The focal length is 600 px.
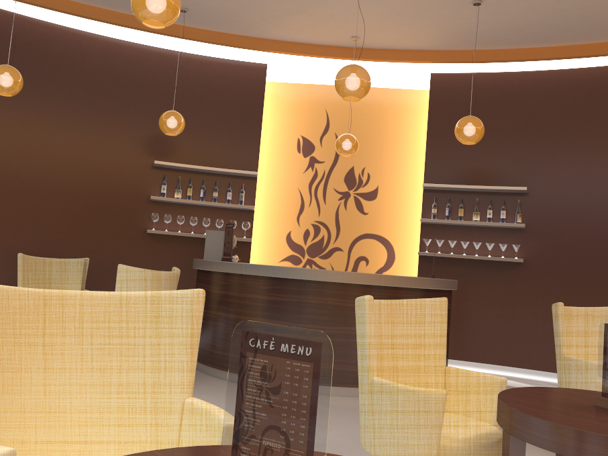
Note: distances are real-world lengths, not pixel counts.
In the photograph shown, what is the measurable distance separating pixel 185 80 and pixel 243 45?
2.99 ft

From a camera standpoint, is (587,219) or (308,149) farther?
(308,149)

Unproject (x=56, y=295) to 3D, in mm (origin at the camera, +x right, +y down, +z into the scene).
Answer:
(-765, 209, 1851)

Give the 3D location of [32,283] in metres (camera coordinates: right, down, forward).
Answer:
(-2.85, 0.58, 6.29)

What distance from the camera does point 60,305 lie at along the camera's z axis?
73.1 inches

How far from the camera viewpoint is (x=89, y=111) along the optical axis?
7390 mm

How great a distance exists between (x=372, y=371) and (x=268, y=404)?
1569mm

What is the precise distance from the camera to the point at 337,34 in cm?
733

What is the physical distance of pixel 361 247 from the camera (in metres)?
8.53

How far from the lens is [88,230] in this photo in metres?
7.36

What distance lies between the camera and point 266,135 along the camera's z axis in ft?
28.8

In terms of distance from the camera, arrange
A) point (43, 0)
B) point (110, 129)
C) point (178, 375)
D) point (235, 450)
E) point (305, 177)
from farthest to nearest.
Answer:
point (305, 177) → point (110, 129) → point (43, 0) → point (178, 375) → point (235, 450)

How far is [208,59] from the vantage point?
792cm

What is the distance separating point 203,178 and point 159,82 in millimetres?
1365

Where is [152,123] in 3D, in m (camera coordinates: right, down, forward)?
(-1.96, -1.35, 7.69)

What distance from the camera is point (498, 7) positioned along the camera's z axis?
245 inches

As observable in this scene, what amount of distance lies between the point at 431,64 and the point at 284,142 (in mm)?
2364

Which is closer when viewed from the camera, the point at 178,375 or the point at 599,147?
the point at 178,375

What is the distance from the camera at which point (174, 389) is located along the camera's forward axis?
1.91 m

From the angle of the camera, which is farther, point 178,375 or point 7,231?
point 7,231

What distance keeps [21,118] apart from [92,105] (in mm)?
833

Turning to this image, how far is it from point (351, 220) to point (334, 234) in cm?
32

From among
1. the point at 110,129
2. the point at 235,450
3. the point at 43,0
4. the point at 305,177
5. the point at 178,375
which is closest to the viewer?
the point at 235,450
